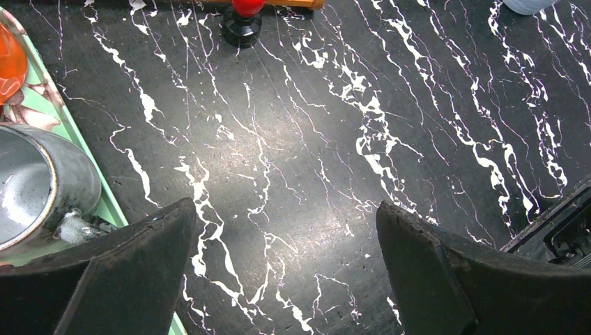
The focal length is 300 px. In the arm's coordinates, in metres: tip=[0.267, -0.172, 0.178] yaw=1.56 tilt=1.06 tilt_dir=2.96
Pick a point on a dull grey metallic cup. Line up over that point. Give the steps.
Dull grey metallic cup: at (58, 169)
Spot straight below the gripper: (242, 212)
Offset right in the image ≈ -0.130 m
Offset up in the image ≈ 0.025 m
Image right, in the arm's axes = (cos(yaw), sin(yaw)) = (cos(1.56), sin(1.56)) = (0.011, 1.000)
Image up, in the arm's axes = (-sin(yaw), cos(yaw)) = (-1.000, 0.011)
Move = offset right * image right + offset up * image up = -0.130 * (0.011, 1.000) + 0.025 * (-1.000, 0.011) = (-0.026, -0.130) m
Goal = tip + move = (0.267, -0.172) + (-0.026, -0.130) = (0.241, -0.302) m
Distance to move = sqrt((-0.026)^2 + (-0.130)^2) = 0.133 m
Already lined up (within 0.02 m)? 0.133 >= 0.02, so no
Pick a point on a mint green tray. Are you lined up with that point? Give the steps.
Mint green tray: at (44, 100)
Spot straight below the gripper: (242, 212)
Offset right in the image ≈ -0.180 m
Offset up in the image ≈ 0.097 m
Image right, in the arm's axes = (cos(yaw), sin(yaw)) = (cos(1.56), sin(1.56)) = (0.011, 1.000)
Image up, in the arm's axes = (-sin(yaw), cos(yaw)) = (-1.000, 0.011)
Move = offset right * image right + offset up * image up = -0.180 * (0.011, 1.000) + 0.097 * (-1.000, 0.011) = (-0.099, -0.179) m
Goal = tip + move = (0.267, -0.172) + (-0.099, -0.179) = (0.168, -0.351) m
Distance to move = sqrt((-0.099)^2 + (-0.179)^2) = 0.205 m
Lined up (within 0.02 m)? 0.205 >= 0.02, so no
